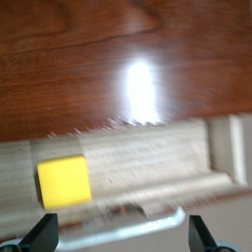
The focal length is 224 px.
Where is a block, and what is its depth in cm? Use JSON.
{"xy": [64, 181], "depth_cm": 24.0}
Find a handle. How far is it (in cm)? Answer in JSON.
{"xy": [121, 231], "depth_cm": 26.9}
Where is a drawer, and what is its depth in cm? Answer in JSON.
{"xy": [145, 155], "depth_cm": 30.9}
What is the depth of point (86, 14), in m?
0.20
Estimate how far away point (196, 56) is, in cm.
22.8
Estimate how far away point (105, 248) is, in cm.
41.3
